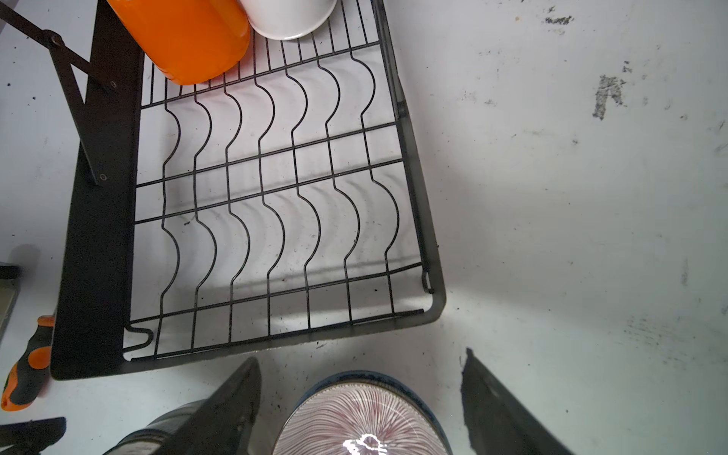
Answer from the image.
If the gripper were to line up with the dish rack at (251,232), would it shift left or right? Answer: Left
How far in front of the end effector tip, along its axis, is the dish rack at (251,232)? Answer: 15.6 cm
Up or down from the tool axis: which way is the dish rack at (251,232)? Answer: Down
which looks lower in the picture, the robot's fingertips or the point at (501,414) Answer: The point at (501,414)
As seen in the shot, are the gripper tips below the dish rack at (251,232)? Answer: Yes
